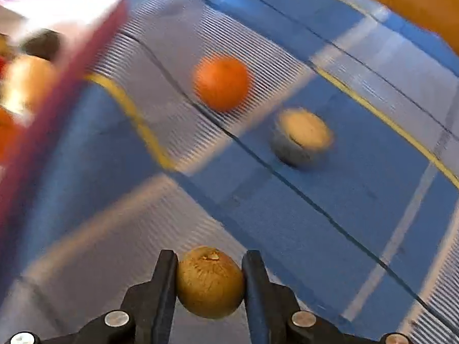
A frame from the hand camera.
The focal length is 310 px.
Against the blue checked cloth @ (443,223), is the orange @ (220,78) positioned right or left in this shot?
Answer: left
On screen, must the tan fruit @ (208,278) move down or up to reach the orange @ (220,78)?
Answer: up
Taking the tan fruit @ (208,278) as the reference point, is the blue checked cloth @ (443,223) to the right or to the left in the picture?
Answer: right
